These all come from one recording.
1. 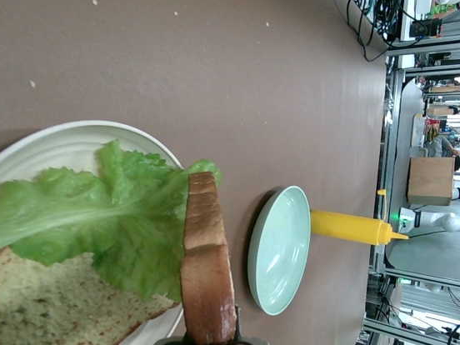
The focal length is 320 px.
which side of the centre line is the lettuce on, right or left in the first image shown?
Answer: left
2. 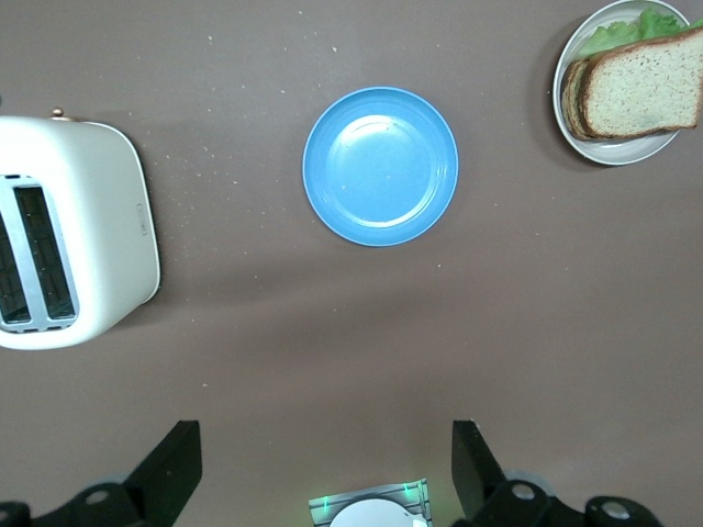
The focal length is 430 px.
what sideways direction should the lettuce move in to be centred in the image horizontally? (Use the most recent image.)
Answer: left
